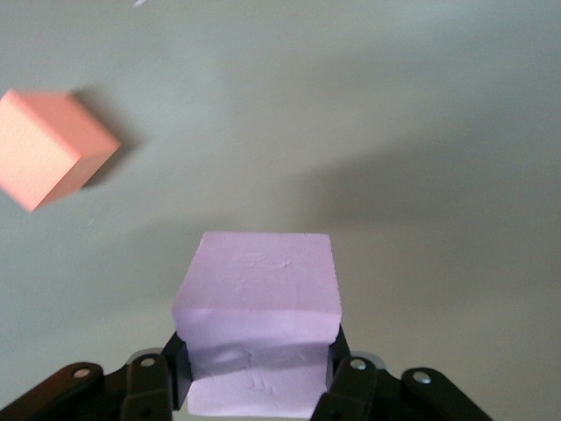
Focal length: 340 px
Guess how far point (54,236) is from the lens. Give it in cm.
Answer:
33.0
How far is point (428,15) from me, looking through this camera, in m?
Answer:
0.265
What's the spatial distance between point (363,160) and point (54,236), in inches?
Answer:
12.0
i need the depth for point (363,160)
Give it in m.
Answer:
0.304
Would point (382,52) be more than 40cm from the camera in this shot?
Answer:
No.
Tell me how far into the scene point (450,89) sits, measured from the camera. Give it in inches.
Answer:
11.2
